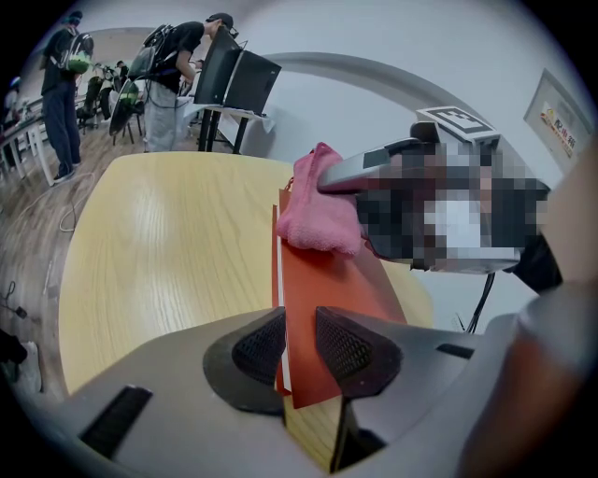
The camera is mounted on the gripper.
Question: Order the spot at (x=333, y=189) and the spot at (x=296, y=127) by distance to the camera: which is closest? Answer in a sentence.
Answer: Checking the spot at (x=333, y=189) against the spot at (x=296, y=127), the one with less depth is the spot at (x=333, y=189).

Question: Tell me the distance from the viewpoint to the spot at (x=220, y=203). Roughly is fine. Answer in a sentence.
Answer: The distance between the lens and the spot at (x=220, y=203) is 8 in.

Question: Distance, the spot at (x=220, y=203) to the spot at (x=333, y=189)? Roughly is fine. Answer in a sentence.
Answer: The actual distance between the spot at (x=220, y=203) and the spot at (x=333, y=189) is close to 6 in.

